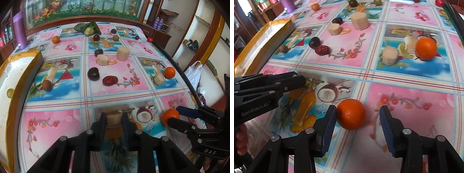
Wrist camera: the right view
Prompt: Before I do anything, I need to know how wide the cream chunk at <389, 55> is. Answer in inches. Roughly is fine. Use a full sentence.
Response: Width-wise, the cream chunk at <389, 55> comes in at 1 inch.

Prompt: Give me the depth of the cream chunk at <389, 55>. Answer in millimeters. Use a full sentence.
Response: The z-distance from the camera to the cream chunk at <389, 55> is 165 millimeters.

